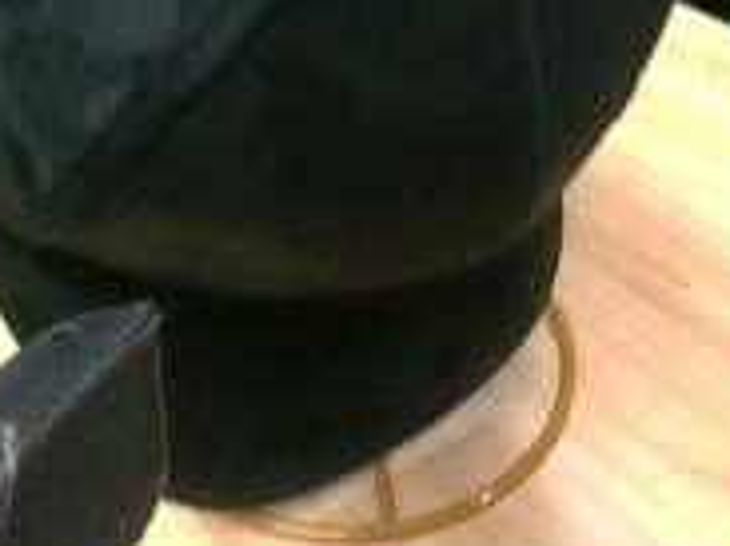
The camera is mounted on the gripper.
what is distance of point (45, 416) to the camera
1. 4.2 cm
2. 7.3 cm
2
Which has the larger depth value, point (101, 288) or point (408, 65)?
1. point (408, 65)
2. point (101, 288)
2
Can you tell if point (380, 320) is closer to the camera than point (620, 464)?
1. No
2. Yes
2
